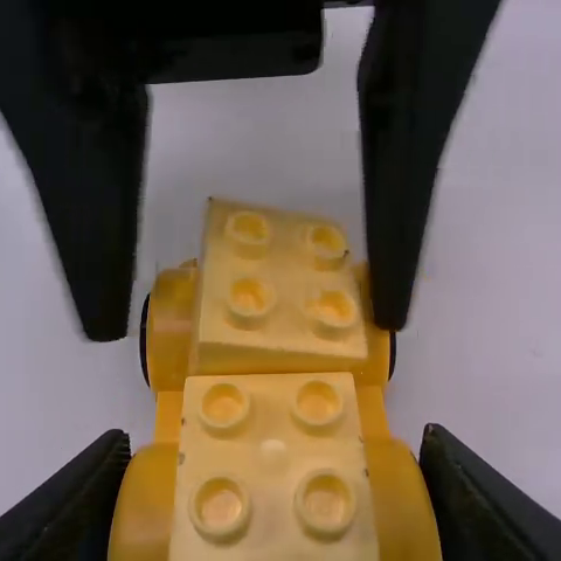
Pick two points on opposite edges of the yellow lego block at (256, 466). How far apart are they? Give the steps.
Actual size ≈ 3.0 cm
Opposite edges: (179, 466), (366, 466)
Apparent size = 366 - 179 = 187 px
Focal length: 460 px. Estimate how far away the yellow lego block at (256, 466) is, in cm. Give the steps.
Depth = focal length * actual size / apparent size = 460 * 3.0 / 187 = 7.4 cm
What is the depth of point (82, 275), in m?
0.087
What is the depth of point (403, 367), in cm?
13.0
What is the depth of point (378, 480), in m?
0.077
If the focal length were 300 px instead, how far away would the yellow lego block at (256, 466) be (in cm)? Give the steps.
Depth = focal length * actual size / apparent size = 300 * 3.0 / 187 = 4.8 cm
